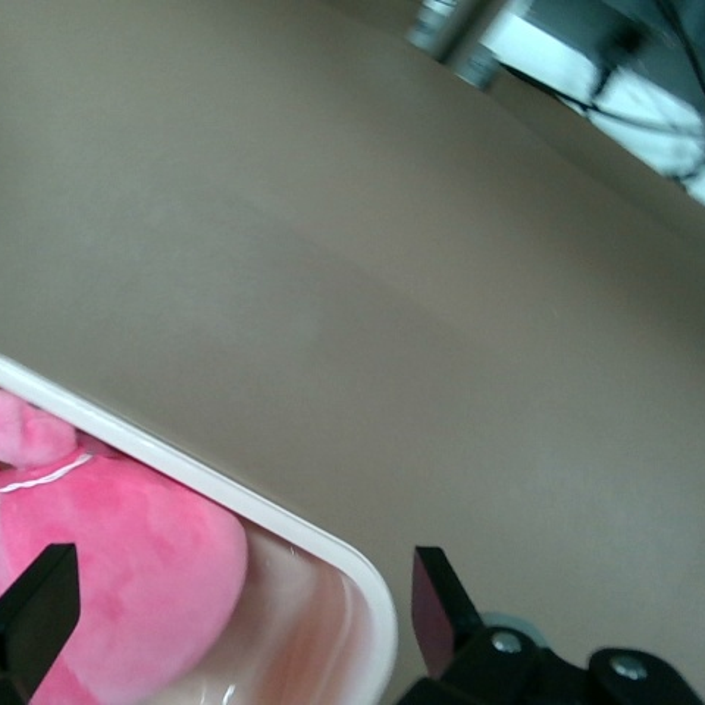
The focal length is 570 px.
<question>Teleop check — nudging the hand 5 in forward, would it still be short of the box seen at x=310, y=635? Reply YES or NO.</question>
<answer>YES</answer>
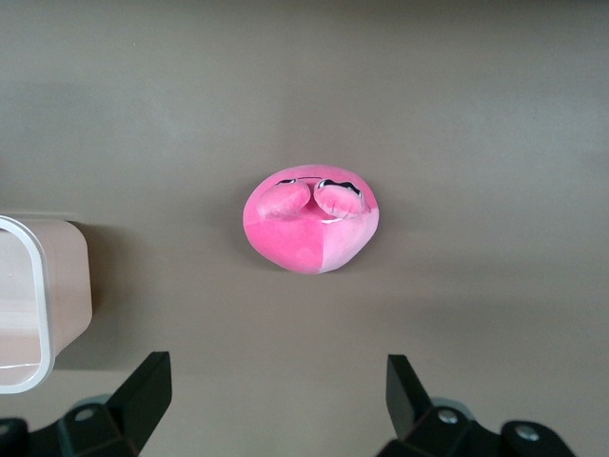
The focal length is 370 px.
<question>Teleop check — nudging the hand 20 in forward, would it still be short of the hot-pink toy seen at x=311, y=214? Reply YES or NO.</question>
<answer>NO</answer>
